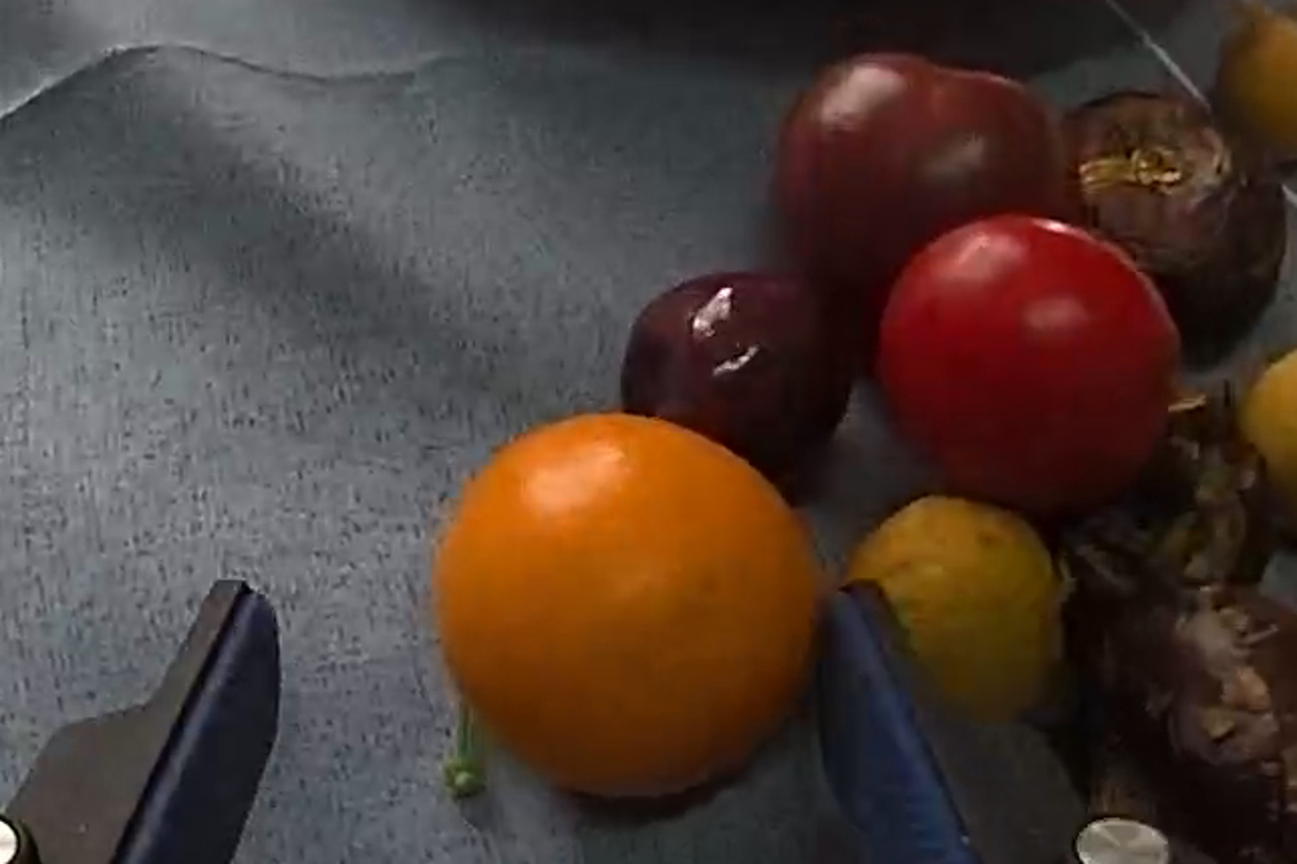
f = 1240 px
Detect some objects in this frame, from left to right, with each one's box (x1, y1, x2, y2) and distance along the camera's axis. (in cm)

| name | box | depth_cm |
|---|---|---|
| orange fruit | [433, 415, 824, 798] | 10.5 |
| red tomato | [876, 215, 1178, 516] | 12.0 |

